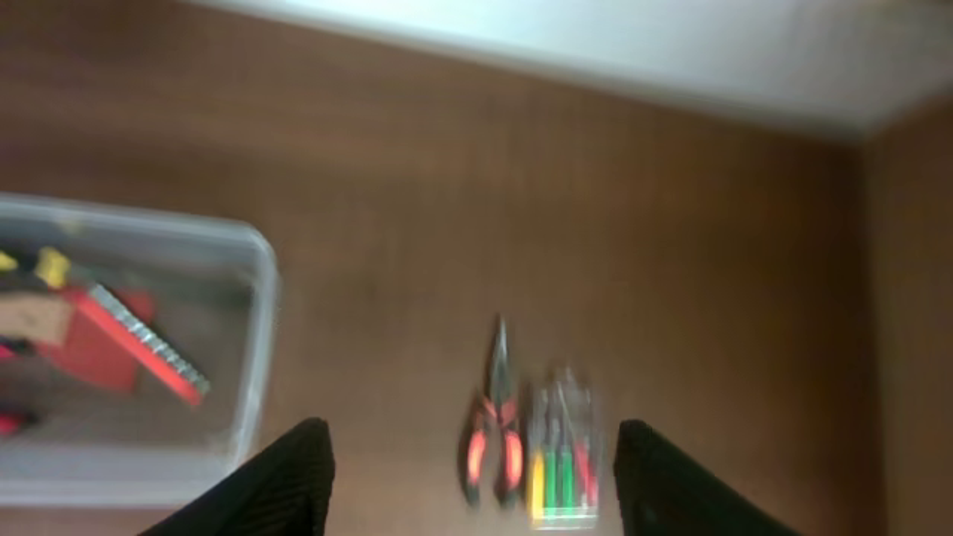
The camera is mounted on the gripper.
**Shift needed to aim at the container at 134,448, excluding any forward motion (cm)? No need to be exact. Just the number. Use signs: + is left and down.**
+28, +23

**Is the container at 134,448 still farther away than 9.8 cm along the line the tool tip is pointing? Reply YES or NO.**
YES

